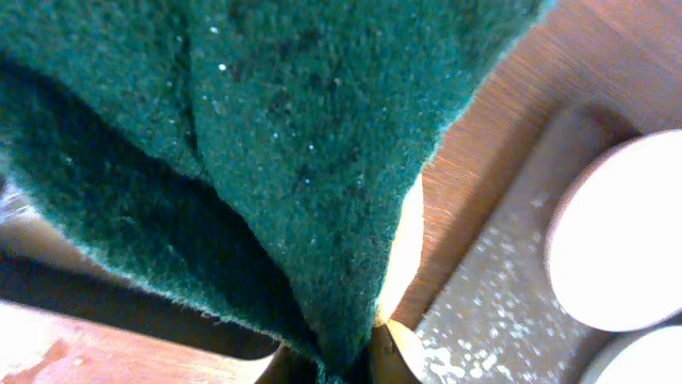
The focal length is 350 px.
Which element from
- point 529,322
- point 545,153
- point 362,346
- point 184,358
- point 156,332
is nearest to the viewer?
point 362,346

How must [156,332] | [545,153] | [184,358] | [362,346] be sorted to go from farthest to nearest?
[545,153] → [184,358] → [156,332] → [362,346]

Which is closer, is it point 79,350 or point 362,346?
point 362,346

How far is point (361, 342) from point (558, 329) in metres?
0.36

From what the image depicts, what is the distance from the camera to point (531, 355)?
33.3 centimetres

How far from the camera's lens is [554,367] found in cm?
34.6

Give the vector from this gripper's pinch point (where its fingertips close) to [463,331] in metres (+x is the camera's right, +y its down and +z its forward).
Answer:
(0.108, 0.089, 0.210)

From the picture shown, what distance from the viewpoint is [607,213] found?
31.4 centimetres

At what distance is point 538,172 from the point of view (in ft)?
0.95

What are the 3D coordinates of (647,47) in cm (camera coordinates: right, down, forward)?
(26.2, -12.5, 29.4)

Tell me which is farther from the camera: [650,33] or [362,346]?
[650,33]

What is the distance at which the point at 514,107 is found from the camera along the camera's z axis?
274 mm

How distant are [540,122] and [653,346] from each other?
0.30 m

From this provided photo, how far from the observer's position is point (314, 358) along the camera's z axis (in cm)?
6.4

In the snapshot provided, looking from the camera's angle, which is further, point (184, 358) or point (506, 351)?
point (506, 351)

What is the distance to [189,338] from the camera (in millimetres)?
216

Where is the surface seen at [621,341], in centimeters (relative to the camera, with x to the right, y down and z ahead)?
(29.6, 15.7, 36.2)

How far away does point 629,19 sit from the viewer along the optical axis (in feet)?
0.93

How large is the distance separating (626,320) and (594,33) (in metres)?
0.28

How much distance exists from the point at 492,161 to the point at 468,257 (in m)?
0.08

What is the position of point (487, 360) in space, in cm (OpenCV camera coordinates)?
(13.6, 15.6, 32.0)

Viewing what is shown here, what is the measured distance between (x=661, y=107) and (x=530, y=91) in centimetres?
14.5

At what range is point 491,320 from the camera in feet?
1.02

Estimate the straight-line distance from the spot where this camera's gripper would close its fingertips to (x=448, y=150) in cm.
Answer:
20.2

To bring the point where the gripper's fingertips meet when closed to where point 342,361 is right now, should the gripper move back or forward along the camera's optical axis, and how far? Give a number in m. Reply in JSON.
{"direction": "back", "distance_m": 0.034}

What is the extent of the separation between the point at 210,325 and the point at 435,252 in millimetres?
177

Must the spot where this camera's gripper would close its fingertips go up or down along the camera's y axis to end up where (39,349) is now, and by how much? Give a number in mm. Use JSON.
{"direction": "down", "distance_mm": 67}
